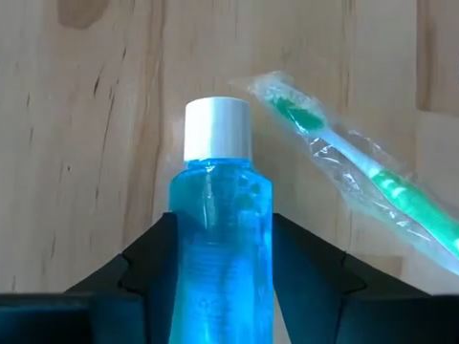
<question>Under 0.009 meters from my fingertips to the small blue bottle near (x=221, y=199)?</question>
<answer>No</answer>
